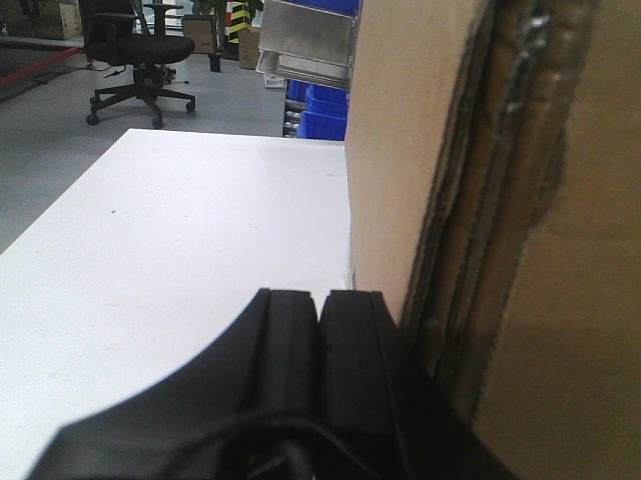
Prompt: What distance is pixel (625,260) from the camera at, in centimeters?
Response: 8.6 centimeters

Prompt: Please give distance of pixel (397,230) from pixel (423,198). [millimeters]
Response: 28 millimeters

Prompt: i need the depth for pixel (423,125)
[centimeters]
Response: 11.2 centimeters

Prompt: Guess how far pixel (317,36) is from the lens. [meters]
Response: 0.729 meters

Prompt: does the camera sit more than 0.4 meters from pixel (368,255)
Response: No

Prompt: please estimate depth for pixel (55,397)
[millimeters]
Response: 309 millimeters

